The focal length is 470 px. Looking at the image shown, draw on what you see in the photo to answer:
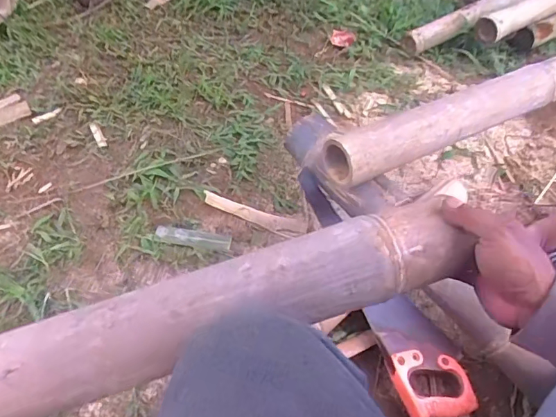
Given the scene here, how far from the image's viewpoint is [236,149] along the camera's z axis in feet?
3.393

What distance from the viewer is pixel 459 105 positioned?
33.01 inches

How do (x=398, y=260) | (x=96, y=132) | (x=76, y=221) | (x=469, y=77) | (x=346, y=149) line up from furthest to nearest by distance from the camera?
(x=469, y=77) → (x=96, y=132) → (x=76, y=221) → (x=346, y=149) → (x=398, y=260)

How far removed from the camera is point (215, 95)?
3.771ft

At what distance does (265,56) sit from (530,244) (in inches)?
41.12

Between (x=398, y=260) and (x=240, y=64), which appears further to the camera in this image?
(x=240, y=64)

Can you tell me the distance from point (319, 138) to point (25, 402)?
24.99 inches

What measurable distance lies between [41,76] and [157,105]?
30.5 centimetres

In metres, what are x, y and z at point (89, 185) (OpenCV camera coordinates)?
(-0.375, -0.046, 0.931)

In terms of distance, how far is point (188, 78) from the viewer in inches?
46.46

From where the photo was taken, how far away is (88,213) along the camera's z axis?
34.52 inches

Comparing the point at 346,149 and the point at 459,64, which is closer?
the point at 346,149

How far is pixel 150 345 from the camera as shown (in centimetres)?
40.0

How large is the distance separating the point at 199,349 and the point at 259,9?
136.4cm

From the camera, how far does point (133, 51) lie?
123.1 cm

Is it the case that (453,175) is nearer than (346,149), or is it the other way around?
(346,149)

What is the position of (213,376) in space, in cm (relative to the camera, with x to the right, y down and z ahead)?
(-3.9, 10.1, 28.0)

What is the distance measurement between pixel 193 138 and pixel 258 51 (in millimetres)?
424

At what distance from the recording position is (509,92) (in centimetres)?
90.2

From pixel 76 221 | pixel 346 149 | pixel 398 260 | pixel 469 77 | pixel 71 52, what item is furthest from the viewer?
pixel 469 77

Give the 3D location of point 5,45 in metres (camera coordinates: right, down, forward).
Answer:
(-0.693, -0.416, 1.193)

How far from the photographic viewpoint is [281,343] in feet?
0.965

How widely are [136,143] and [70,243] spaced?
0.297 meters
